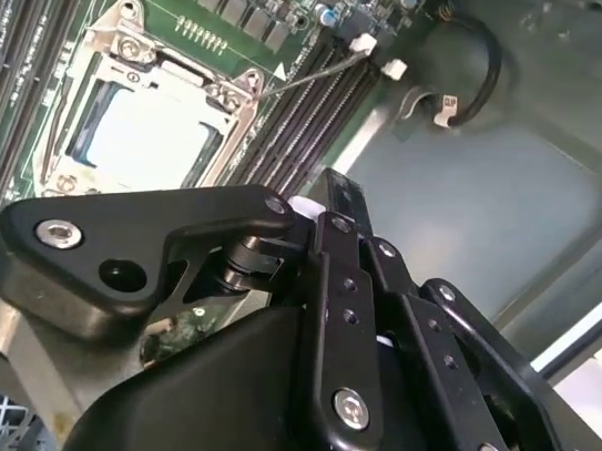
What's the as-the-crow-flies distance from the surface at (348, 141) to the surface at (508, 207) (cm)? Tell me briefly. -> They're about 10.1 cm apart.
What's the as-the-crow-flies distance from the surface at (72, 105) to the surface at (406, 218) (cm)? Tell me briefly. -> They're about 14.8 cm apart.
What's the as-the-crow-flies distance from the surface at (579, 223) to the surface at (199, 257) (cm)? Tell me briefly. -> They're about 11.3 cm apart.
